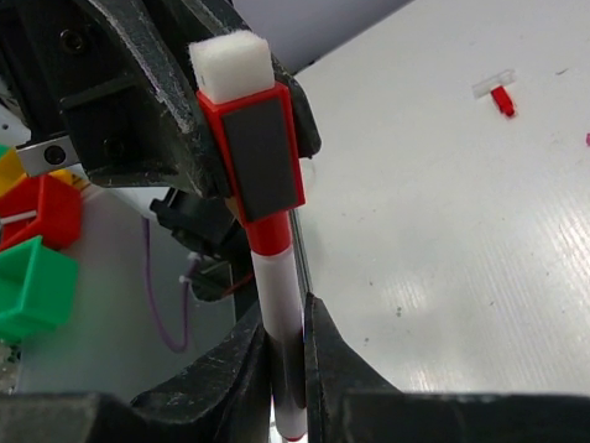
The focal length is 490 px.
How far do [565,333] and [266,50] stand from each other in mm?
376

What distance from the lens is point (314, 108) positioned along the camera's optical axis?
645 millimetres

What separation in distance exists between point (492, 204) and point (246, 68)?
1.361 feet

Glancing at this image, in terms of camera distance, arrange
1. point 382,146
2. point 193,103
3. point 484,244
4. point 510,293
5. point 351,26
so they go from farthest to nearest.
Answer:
point 351,26, point 382,146, point 484,244, point 510,293, point 193,103

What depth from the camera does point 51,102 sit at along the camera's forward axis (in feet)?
0.517

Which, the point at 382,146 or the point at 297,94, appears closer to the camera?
the point at 297,94

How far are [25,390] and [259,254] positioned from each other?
0.766 metres

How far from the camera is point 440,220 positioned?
1.543 feet

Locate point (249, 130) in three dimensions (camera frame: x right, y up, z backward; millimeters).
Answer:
(-8, 15, -83)

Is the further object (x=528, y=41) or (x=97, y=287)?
(x=97, y=287)

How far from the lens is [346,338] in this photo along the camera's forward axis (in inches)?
18.50

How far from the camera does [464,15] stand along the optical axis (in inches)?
22.50

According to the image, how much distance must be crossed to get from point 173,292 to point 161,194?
0.198m

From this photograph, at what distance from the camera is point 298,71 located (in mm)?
740

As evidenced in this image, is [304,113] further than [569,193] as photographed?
No

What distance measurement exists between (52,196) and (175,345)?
1.209 feet

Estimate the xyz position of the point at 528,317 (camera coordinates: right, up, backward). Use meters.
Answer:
(0.191, -0.078, -0.386)

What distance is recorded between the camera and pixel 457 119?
0.513m

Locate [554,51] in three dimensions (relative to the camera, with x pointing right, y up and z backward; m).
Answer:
(0.260, 0.170, -0.484)

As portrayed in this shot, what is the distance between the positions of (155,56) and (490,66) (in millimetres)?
505

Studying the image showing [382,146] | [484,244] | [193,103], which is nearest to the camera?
[193,103]

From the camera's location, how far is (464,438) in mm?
31

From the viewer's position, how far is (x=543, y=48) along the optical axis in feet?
1.613
